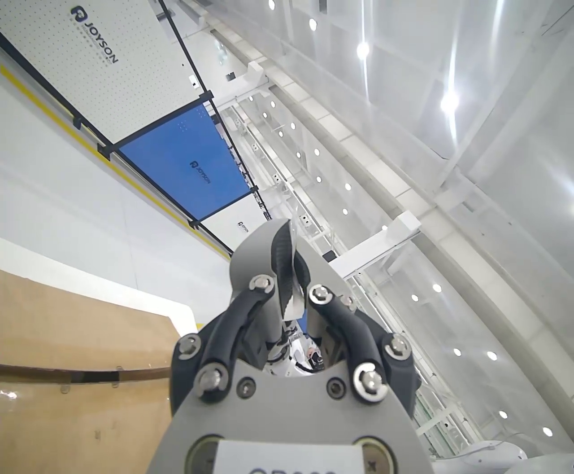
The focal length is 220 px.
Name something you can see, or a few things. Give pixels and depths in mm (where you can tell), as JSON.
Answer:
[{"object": "box", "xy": [67, 337], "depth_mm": 214}, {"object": "tape", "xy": [293, 226]}]

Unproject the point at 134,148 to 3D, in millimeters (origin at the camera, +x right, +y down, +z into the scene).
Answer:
(-1530, -855, 1990)

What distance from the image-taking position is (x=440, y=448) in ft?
16.782

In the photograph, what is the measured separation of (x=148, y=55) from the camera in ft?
5.016

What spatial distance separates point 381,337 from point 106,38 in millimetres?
2336

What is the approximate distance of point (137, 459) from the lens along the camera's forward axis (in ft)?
0.712

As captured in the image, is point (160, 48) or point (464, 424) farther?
point (464, 424)

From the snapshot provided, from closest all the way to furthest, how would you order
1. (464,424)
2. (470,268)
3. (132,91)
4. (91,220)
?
(91,220) < (132,91) < (470,268) < (464,424)

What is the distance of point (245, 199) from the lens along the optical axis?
3.226m

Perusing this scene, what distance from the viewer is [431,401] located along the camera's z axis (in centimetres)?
571.5

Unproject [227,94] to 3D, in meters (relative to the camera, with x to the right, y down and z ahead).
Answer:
(-2.100, -4.568, 6.674)

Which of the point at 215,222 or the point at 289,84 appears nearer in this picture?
the point at 215,222

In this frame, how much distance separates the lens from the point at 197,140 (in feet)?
7.268

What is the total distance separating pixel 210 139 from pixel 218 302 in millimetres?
1886

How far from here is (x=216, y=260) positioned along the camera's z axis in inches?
129.64

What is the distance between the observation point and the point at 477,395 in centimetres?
513.0

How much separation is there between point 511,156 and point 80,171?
16.706 feet

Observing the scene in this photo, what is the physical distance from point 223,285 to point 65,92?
2.502 metres
